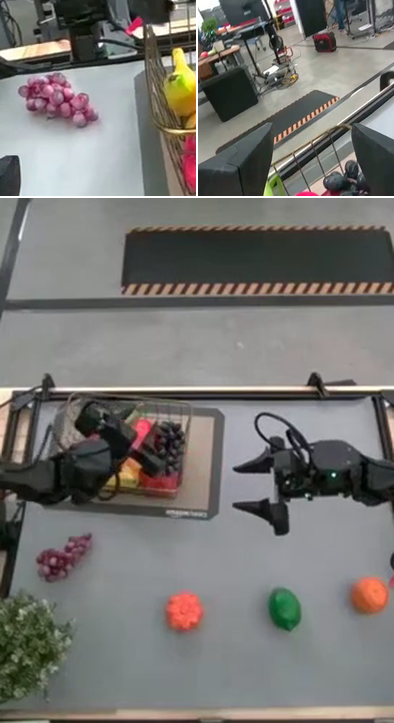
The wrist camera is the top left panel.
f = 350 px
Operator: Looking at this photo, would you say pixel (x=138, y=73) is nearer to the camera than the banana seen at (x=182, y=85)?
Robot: no
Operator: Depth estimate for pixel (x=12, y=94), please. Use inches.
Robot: approximately 23 in
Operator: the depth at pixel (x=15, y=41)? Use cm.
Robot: approximately 173 cm
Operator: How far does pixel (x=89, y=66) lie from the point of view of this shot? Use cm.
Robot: approximately 62 cm
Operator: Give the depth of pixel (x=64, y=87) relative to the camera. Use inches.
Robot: approximately 20 in
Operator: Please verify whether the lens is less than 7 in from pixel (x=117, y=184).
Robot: no
